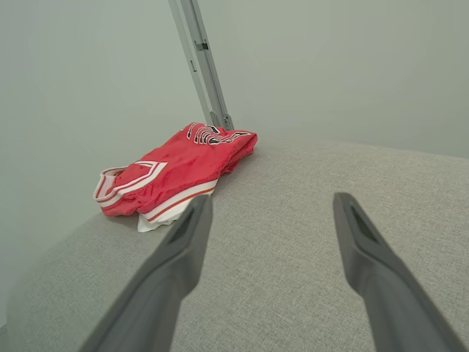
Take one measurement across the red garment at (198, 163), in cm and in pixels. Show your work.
Real size ≈ 25.5 cm
Opposite edges: (105, 214), (254, 133)
Apparent size = √((254 - 105)² + (214 - 133)²) = 170 px
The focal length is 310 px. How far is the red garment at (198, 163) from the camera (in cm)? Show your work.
Depth = focal length · real size / apparent size = 310 · 25.5 / 170 = 46.5 cm
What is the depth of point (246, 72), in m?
1.014
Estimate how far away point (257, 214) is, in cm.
37.9
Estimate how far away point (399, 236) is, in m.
0.299
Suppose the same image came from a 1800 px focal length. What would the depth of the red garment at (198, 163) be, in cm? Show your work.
Depth = focal length · real size / apparent size = 1800 · 25.5 / 170 = 270.0 cm
